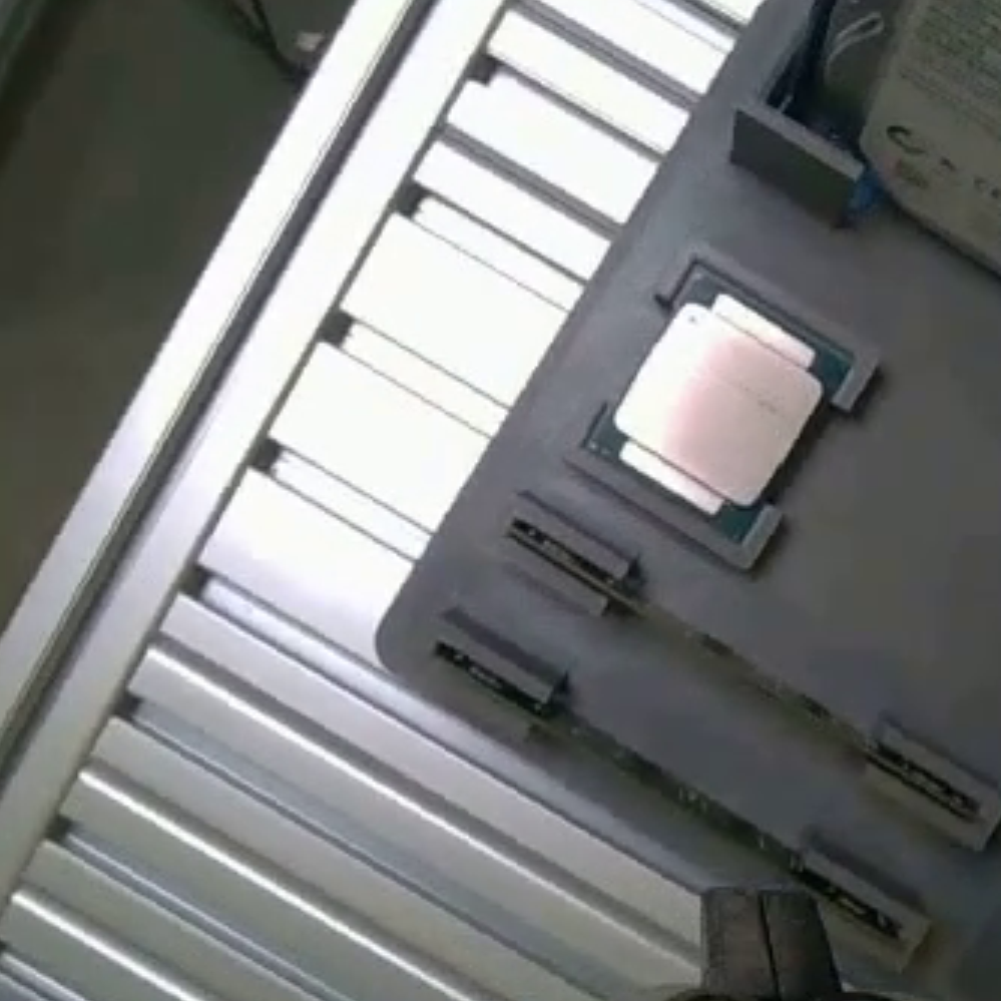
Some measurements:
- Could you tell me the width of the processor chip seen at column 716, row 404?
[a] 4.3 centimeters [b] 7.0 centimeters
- [a] 4.3 centimeters
